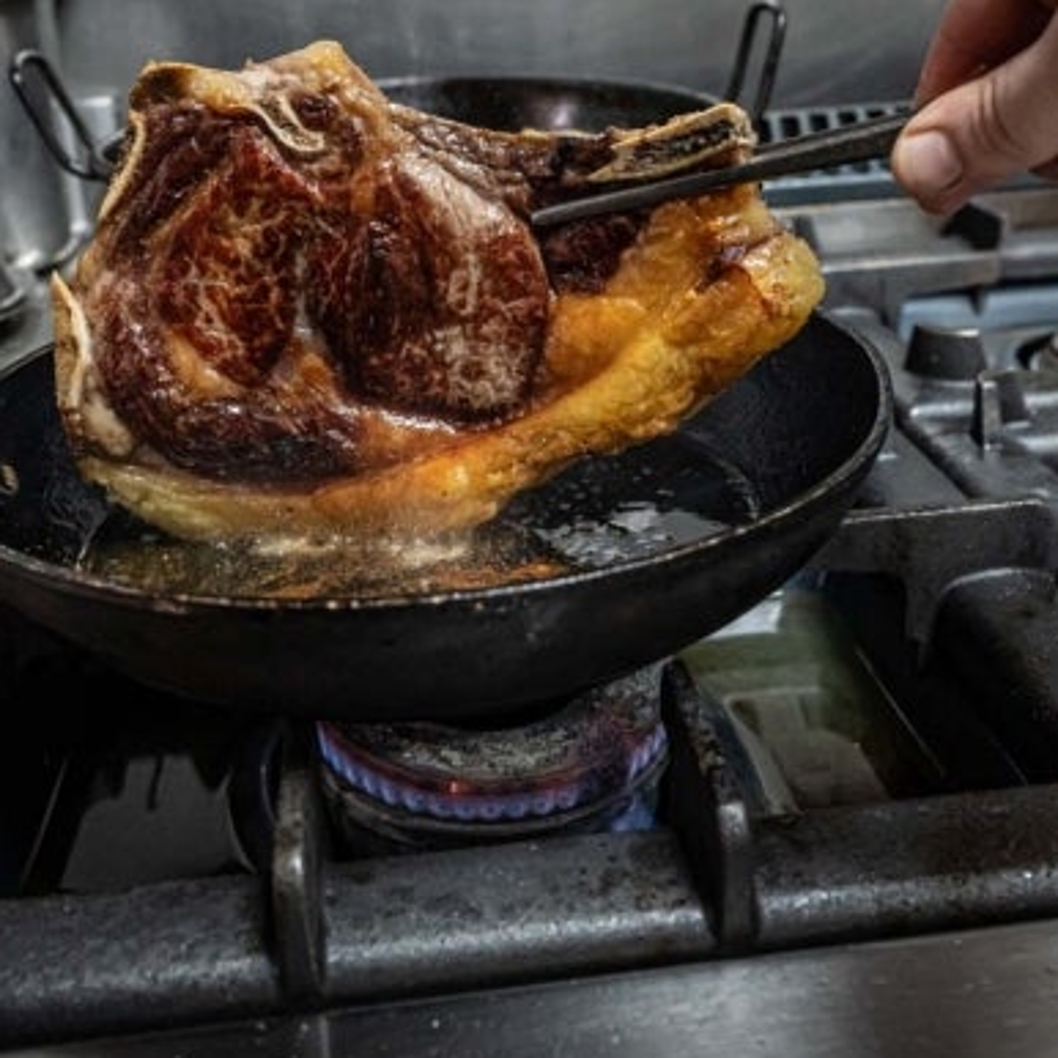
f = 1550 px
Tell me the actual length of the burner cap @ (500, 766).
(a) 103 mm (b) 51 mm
a
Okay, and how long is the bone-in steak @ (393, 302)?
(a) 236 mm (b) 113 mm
a
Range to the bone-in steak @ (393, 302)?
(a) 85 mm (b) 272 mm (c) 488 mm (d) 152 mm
c
